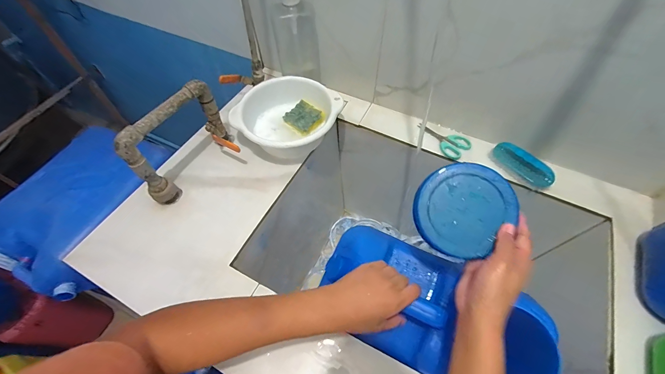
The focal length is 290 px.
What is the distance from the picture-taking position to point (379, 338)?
0.445 meters

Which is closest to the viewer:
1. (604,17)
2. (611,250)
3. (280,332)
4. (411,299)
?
(280,332)

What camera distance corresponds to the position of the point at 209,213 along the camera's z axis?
0.568 meters

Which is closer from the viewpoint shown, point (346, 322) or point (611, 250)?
point (346, 322)

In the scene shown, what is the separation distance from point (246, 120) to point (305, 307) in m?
0.436

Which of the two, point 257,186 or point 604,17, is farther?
point 257,186

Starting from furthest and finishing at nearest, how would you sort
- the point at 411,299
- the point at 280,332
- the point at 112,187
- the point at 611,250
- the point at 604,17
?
the point at 112,187
the point at 611,250
the point at 604,17
the point at 411,299
the point at 280,332

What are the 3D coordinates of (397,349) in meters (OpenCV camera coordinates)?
(0.097, 0.244, 0.434)

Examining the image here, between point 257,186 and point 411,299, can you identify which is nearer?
point 411,299

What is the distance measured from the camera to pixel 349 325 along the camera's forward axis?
34.6cm

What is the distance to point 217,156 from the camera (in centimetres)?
63.5

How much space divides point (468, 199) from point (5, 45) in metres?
2.305

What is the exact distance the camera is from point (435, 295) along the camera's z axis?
1.392 ft

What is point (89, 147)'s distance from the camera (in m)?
0.793

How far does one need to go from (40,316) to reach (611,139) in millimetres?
1648

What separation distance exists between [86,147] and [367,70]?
2.556 feet

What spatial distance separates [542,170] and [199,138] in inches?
28.33

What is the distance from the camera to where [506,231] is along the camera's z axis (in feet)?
1.110

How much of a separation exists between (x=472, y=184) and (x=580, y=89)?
1.020ft

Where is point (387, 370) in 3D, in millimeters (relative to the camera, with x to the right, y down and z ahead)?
(83, 275, 435)

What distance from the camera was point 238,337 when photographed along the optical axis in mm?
323

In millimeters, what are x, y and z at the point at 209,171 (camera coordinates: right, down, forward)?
(-263, -33, 617)

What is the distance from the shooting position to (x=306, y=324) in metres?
0.337
